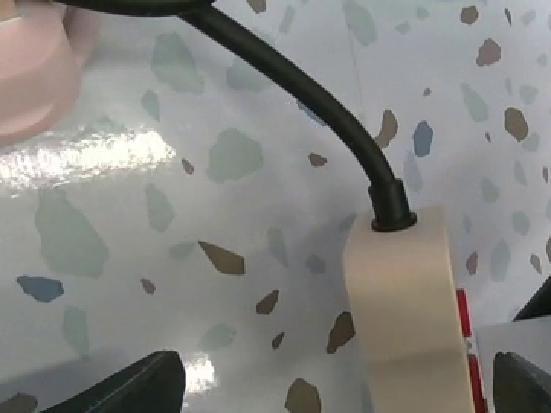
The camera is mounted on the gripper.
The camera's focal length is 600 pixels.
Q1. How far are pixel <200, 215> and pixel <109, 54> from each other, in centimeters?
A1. 5.2 cm.

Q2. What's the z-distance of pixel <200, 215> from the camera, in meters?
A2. 0.191 m.

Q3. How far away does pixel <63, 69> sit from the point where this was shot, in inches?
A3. 5.3 in.

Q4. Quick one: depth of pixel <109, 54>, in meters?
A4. 0.179 m.

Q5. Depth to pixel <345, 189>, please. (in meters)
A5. 0.225 m.

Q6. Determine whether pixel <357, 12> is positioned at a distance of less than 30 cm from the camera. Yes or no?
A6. Yes.

